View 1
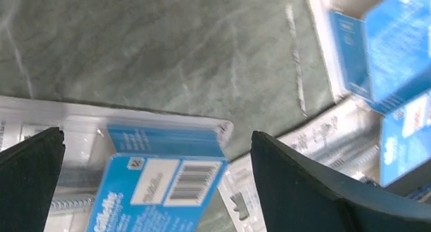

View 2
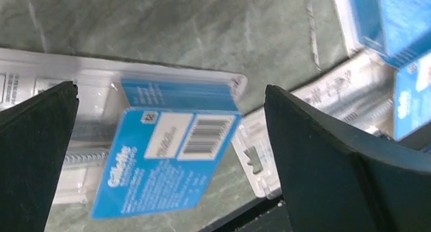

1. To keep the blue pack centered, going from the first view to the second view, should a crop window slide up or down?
up
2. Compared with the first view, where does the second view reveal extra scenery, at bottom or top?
bottom
